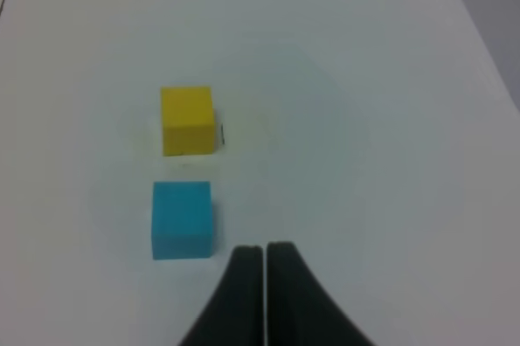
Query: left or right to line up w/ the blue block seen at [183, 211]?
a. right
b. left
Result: b. left
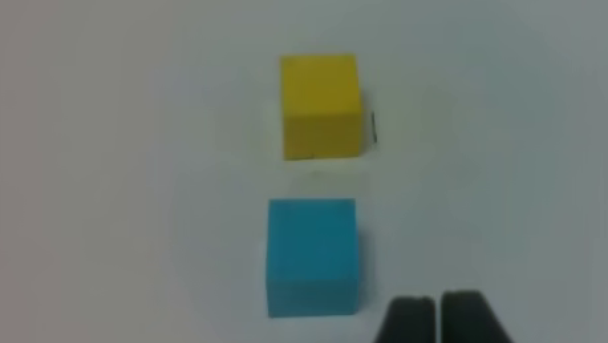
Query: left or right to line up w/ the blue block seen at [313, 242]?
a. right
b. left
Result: b. left
